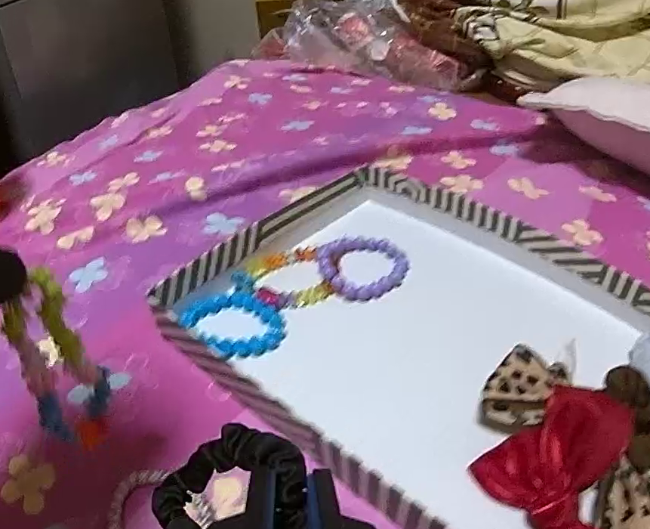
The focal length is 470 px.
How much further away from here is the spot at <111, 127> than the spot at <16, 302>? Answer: 576 millimetres
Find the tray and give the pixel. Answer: <229, 367>
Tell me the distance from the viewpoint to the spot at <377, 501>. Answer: 187 millimetres
